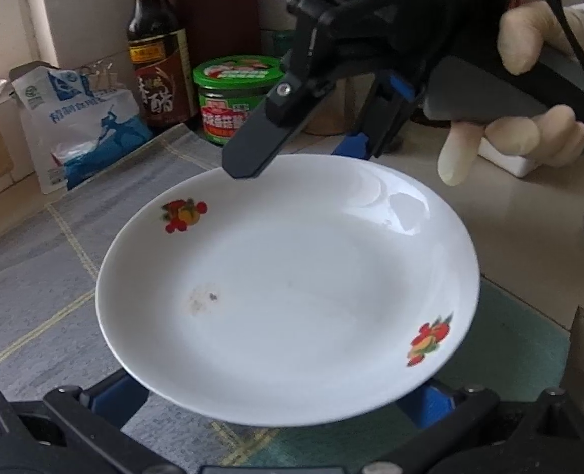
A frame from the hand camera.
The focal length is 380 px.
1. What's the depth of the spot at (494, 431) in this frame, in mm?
Roughly 81 millimeters from the viewpoint.
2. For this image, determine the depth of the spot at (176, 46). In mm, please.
Estimated at 366 millimeters.
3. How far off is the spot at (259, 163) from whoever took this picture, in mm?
Maybe 140 millimeters.
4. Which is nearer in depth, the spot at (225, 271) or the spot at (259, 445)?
The spot at (259, 445) is the nearer one.
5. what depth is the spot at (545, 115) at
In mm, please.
The depth is 146 millimeters.
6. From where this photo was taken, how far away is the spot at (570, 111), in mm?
Close to 139 millimeters.
